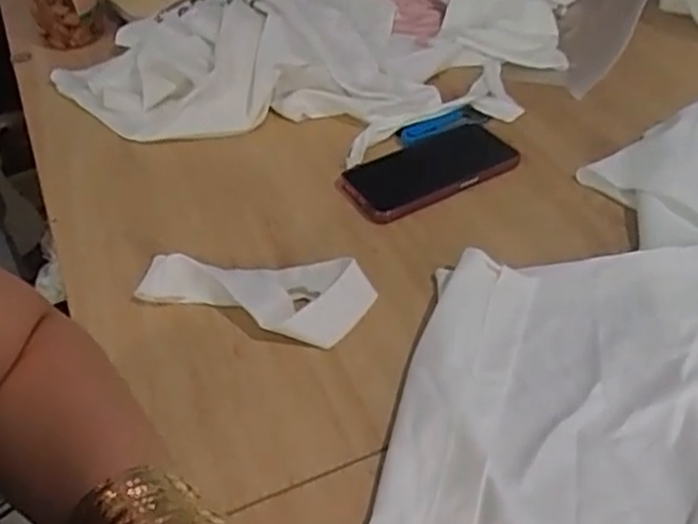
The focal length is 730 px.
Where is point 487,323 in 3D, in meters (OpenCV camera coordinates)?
(0.105, 0.046, 0.558)

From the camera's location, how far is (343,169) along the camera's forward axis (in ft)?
2.343

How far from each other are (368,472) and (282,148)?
383mm

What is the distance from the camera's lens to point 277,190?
69.4 cm

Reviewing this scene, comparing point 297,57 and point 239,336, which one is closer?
point 239,336

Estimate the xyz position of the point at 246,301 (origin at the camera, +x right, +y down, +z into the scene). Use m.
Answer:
(-0.080, 0.031, 0.567)

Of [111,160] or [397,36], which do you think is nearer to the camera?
[111,160]

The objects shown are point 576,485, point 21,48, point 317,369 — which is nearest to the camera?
point 576,485

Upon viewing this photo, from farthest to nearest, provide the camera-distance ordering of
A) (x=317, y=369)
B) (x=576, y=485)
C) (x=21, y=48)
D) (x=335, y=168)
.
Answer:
(x=21, y=48) → (x=335, y=168) → (x=317, y=369) → (x=576, y=485)

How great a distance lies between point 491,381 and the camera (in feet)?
1.704

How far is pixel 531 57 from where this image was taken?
0.831 metres

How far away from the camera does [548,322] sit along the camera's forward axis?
559 millimetres

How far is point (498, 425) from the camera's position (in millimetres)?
492

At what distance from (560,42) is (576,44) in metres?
0.021

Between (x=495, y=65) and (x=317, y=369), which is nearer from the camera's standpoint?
(x=317, y=369)

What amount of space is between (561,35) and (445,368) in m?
0.542

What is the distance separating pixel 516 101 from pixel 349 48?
0.189 meters

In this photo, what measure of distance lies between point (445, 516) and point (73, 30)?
0.757 metres

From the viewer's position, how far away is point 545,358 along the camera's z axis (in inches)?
21.14

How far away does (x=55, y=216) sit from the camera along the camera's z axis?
2.254 ft

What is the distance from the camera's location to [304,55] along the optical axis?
2.467 ft

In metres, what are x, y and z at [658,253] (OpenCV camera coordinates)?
(0.245, -0.007, 0.586)

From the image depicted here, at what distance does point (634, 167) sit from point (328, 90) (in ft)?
1.040
